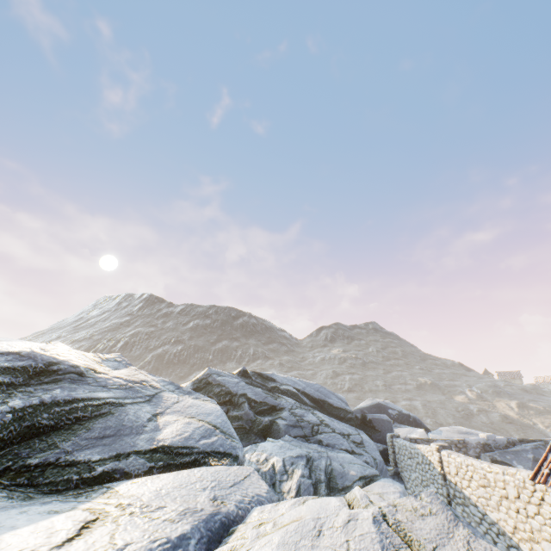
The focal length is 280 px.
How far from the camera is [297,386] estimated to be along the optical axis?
20.8 m

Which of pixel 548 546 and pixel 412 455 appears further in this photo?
pixel 412 455

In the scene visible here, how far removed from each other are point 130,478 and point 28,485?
6.04ft

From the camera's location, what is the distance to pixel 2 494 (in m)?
4.81

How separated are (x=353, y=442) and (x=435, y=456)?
4365 millimetres

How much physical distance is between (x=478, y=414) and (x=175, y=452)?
2597 inches

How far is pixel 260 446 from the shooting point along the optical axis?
451 inches

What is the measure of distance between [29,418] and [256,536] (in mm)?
6292

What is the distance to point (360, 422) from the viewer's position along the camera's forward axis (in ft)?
65.2

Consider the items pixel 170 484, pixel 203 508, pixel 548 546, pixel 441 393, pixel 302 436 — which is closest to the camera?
pixel 203 508

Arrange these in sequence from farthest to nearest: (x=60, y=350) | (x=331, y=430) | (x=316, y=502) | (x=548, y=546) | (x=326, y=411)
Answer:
(x=326, y=411), (x=331, y=430), (x=60, y=350), (x=548, y=546), (x=316, y=502)

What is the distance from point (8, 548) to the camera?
10.7 feet

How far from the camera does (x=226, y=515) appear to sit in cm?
451

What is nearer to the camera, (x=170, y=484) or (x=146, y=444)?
(x=170, y=484)

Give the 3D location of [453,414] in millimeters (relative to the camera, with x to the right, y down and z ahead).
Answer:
(32608, 25502, 50531)

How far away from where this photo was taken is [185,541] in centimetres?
379

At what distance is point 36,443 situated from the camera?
6430 millimetres

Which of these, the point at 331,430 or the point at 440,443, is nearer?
the point at 440,443

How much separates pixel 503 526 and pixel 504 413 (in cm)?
6148

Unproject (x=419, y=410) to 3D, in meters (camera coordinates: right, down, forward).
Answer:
(27.42, 25.61, 52.38)

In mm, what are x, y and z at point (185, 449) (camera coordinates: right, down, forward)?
(-2408, 4667, 7375)

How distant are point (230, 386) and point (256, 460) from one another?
284 inches

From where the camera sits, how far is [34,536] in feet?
11.6
